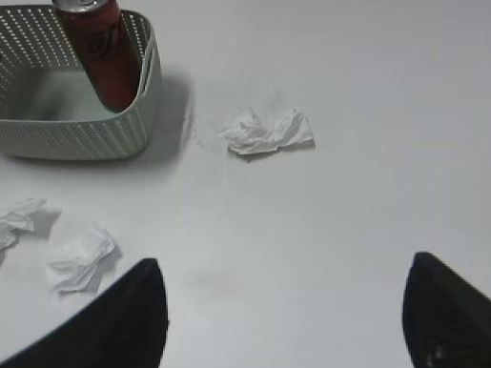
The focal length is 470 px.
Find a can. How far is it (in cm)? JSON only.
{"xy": [87, 9], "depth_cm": 42.0}
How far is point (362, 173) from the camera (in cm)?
52.1
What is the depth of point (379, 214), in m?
0.499
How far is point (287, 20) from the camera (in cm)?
62.4
